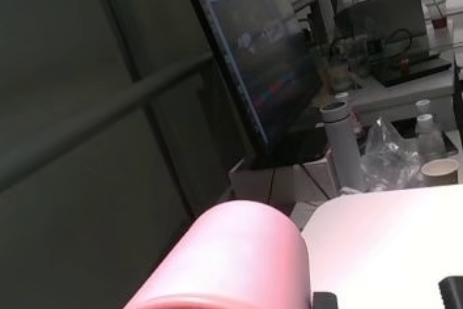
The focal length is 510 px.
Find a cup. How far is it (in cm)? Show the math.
Position in the image: (438, 170)
Endpoints: (421, 174), (457, 170)
Apparent size = √((457 - 421)² + (174 - 170)²) = 36 px
True size ≈ 6.9 cm
Depth = focal length · true size / apparent size = 510 · 6.9 / 36 = 97.8 cm
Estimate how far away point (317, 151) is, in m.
1.251
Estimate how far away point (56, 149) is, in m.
0.769
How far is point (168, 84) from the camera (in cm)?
112.2
